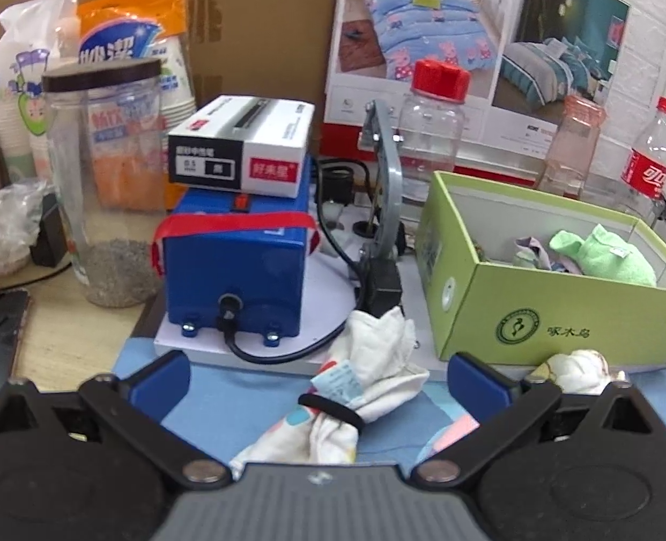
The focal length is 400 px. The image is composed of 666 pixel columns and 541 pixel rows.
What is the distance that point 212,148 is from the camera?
10.57 inches

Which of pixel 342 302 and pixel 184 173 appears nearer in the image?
pixel 184 173

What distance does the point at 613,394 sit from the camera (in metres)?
0.076

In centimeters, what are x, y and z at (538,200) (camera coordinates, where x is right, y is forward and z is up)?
(21.6, 37.6, 7.2)

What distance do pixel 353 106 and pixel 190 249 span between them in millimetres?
294

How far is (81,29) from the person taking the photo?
0.304 m

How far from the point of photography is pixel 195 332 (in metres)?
0.278

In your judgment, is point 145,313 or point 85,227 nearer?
point 85,227

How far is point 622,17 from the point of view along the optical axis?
369mm

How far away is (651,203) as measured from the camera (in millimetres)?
394

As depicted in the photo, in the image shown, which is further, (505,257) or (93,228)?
(505,257)

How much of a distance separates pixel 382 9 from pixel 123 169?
0.328m

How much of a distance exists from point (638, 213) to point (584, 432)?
50.4 centimetres

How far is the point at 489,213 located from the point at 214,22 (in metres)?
0.380

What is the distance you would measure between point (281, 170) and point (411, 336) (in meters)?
0.151

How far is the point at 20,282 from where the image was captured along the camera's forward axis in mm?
312

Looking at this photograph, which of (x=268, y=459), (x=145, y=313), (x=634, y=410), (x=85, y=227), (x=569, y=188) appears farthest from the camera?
(x=569, y=188)

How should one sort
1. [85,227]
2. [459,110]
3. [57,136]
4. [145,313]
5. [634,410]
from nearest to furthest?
[634,410], [57,136], [85,227], [145,313], [459,110]

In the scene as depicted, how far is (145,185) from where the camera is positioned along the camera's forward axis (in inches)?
10.98

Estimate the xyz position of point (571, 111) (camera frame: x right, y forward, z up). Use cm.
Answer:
(26.6, 36.1, 17.4)

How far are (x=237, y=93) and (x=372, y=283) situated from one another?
303 millimetres

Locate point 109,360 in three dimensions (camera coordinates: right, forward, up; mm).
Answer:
(-173, 271, -71)

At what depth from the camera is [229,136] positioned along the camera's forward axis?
268 millimetres
